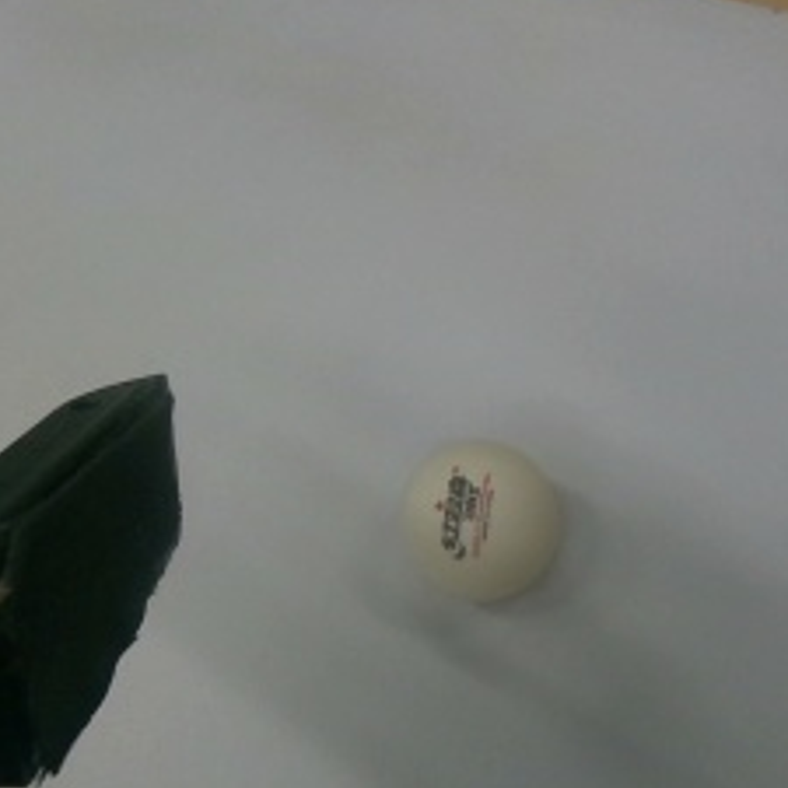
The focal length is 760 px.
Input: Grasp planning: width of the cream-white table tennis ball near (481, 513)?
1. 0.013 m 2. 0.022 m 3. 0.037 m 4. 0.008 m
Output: 3
